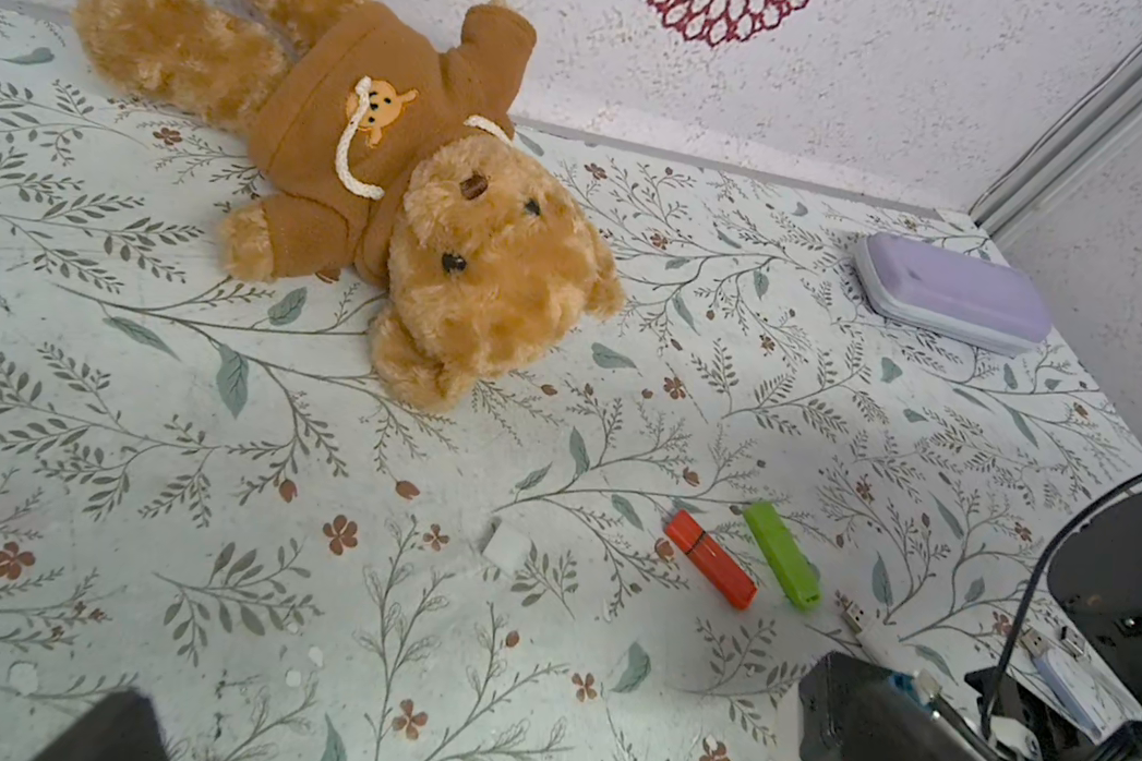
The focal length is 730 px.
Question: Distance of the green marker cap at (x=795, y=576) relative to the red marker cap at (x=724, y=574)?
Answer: 0.048m.

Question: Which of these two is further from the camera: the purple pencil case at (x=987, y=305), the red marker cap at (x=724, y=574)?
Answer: The purple pencil case.

